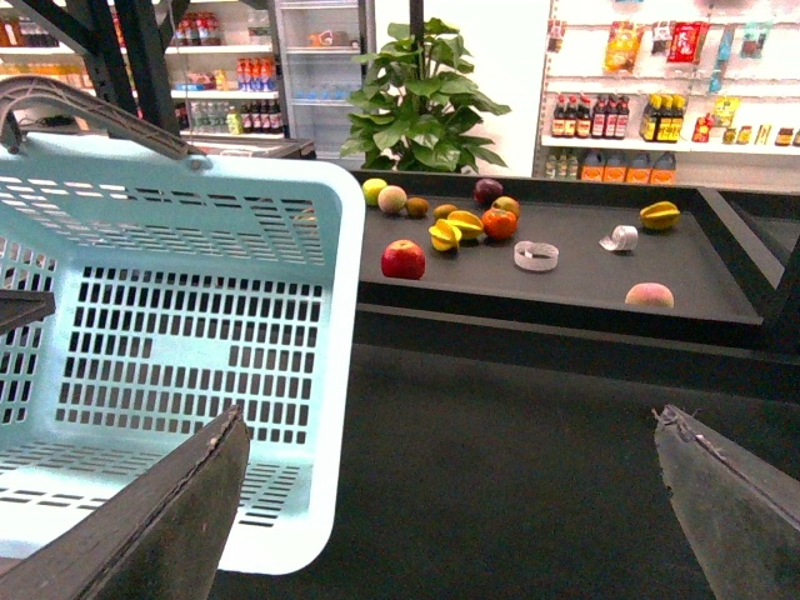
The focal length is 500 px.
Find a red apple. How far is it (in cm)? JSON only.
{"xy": [404, 256], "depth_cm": 109.6}
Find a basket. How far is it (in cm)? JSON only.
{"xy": [201, 274], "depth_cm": 53.3}
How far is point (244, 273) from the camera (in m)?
0.527
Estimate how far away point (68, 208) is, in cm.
41.6
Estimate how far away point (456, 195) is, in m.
1.624
